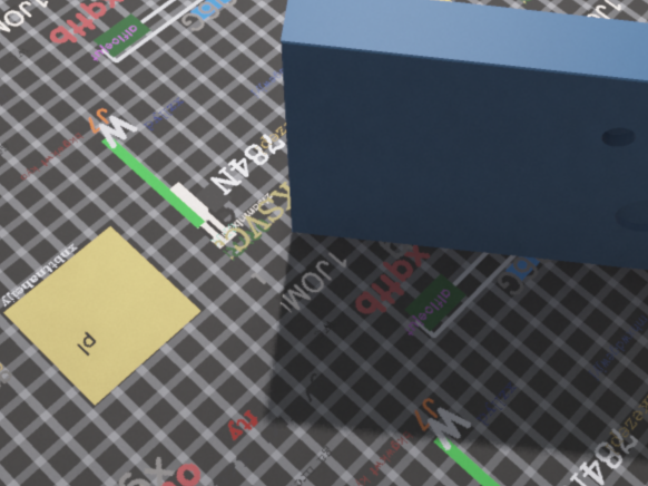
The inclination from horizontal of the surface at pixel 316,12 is 0 deg.
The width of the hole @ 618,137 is 1 cm.
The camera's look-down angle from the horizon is 63 deg.
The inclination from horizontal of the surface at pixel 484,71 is 90 deg.
